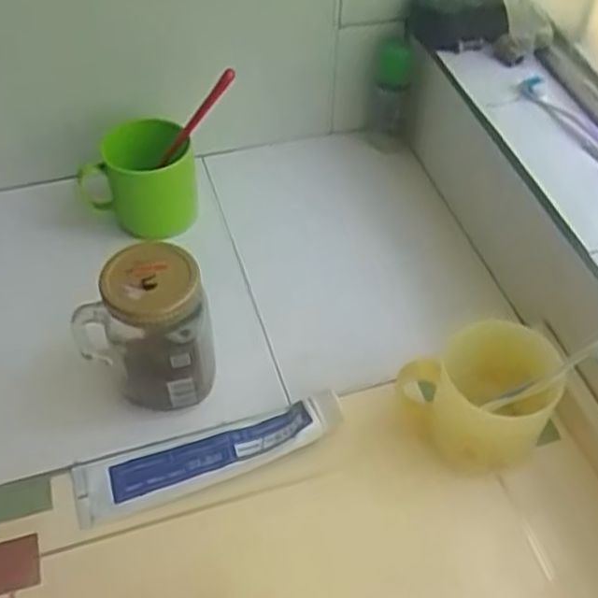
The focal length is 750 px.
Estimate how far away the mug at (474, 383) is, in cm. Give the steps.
Edges: (425, 440), (560, 354)
Actual size ≈ 12.5 cm
Size in pixels = √((560 - 425)² + (440 - 354)²) = 160 px
Distance from the camera = focal length · actual size / size in pixels = 750 · 12.5 / 160 = 58.6 cm
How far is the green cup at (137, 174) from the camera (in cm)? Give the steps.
Edges: (78, 178), (196, 178)
Actual size ≈ 12.1 cm
Size in pixels = 196 - 78 = 118 px
Distance from the camera = focal length · actual size / size in pixels = 750 · 12.1 / 118 = 76.9 cm
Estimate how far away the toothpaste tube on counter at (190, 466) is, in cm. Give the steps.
Edges: (74, 499), (343, 416)
Actual size ≈ 22.7 cm
Size in pixels = √((343 - 74)² + (499 - 416)²) = 282 px
Distance from the camera = focal length · actual size / size in pixels = 750 · 22.7 / 282 = 60.4 cm
